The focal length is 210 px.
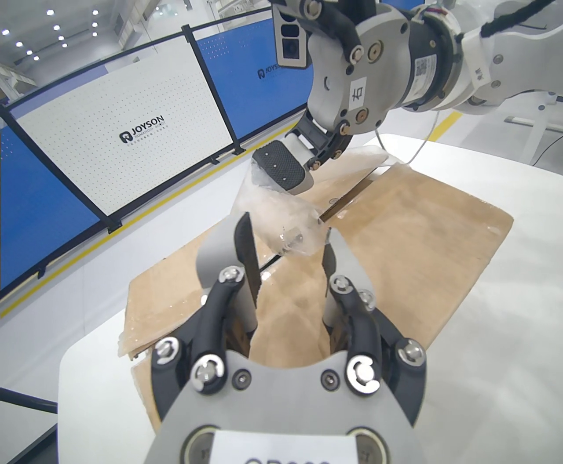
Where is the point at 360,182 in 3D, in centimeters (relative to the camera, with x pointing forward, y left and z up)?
(23.9, -8.5, 5.7)

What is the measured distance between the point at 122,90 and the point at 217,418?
236.2cm

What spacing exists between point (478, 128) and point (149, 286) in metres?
2.542

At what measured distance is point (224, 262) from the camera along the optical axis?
99 millimetres

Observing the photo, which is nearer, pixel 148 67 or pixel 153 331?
pixel 153 331

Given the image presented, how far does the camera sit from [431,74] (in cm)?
13.5

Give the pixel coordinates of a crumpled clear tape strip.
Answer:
[268,207]

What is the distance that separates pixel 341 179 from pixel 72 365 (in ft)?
1.912

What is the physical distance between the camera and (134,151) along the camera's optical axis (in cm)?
185.8

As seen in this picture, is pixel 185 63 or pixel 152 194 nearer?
pixel 185 63

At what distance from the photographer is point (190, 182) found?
7.256 ft

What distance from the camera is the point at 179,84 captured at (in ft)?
5.890

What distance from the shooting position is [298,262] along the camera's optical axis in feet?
0.603

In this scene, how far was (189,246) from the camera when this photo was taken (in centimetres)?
24.6

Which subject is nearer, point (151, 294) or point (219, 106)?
point (151, 294)

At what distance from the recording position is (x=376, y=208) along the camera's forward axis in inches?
8.24

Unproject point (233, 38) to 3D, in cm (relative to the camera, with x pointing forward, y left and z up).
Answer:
(183.7, 48.7, 178.7)

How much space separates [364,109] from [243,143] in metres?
2.512
